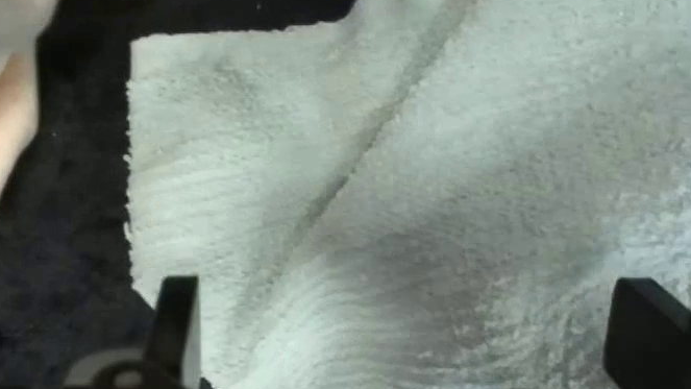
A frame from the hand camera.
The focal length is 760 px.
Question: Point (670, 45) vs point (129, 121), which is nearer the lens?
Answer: Point (670, 45).

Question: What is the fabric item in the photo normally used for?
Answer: It looks like a towel or cleaning cloth, normally used for wiping or drying things.

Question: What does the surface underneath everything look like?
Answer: It is a dark, nearly black surface.

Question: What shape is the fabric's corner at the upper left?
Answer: It is roughly a square, right-angled corner.

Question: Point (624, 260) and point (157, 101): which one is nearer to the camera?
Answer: Closer: point (624, 260)

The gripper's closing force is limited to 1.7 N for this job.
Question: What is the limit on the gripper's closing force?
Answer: The closing force is limited to 1.7 N.

